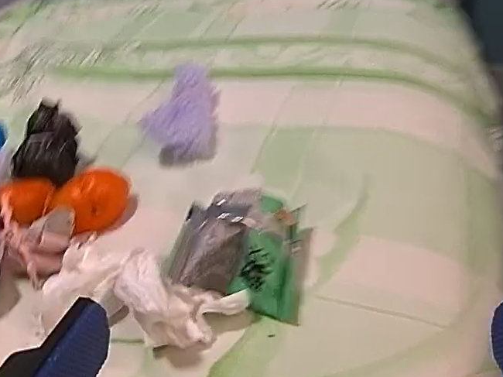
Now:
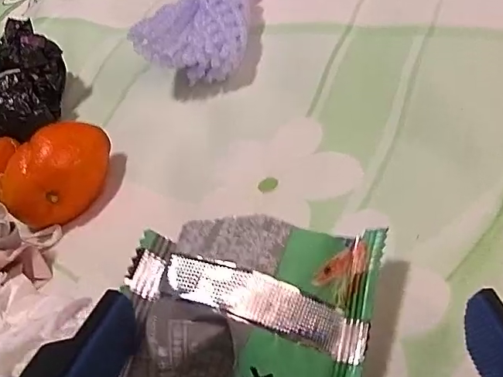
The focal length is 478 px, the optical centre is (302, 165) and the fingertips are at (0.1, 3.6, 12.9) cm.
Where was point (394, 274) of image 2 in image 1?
[307, 233]
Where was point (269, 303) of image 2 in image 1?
[259, 220]
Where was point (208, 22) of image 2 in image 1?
[187, 120]
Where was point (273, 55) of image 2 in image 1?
[226, 142]
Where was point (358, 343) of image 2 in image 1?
[294, 251]
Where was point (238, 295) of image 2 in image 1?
[244, 215]
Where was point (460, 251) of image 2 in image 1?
[339, 221]
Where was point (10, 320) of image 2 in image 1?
[84, 267]
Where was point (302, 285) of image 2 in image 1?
[271, 217]
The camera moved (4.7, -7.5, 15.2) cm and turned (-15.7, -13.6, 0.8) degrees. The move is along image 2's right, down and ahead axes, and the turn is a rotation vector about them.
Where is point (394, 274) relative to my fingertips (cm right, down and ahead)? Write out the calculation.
Match in image 1: (307, 233)
Lens distortion: small
With the camera's turn undone = (307, 233) rotated by (15.7, 13.6, -0.8) degrees = (424, 100)
Shift in y = 100 - 274 = -174 px
Pixels from centre = 100 - 165 = -65 px
Depth = (focal length * move down - pixels from centre * move ahead) / shift = (478 * (-7.5) - (-65) * 15.2) / (-174) = (-3585 - (-988)) / (-174) = -2597 / (-174) = 14.9 cm
Right of the camera ~ 3.0 cm
Down from the camera ~ 3.5 cm
From the fingertips = (right, down, depth) - fingertips = (3.0, 3.5, 14.9) - (0.1, 3.6, 12.9) = (2.9, -0.1, 2.0) cm
Between the fingers? no
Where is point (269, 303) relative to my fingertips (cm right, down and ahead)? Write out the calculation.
Match in image 1: (259, 220)
Lens distortion: small
With the camera's turn undone = (259, 220) rotated by (15.7, 13.6, -0.8) degrees = (374, 87)
Shift in y = 87 - 303 = -216 px
Pixels from centre = 87 - 165 = -78 px
Depth = (focal length * move down - pixels from centre * move ahead) / shift = (478 * (-7.5) - (-78) * 15.2) / (-216) = (-3585 - (-1185.6)) / (-216) = -2399.4 / (-216) = 11.1 cm
Right of the camera = (x - centre x) * depth / focal length = (269 - 302) * 11.1 / 478 = -0.8 cm
Down from the camera = (y - centre y) * depth / focal length = (303 - 165) * 11.1 / 478 = 3.2 cm
From the fingertips = (right, down, depth) - fingertips = (-0.8, 3.2, 11.1) - (0.1, 3.6, 12.9) = (-0.9, -0.4, -1.8) cm
Between the fingers? yes
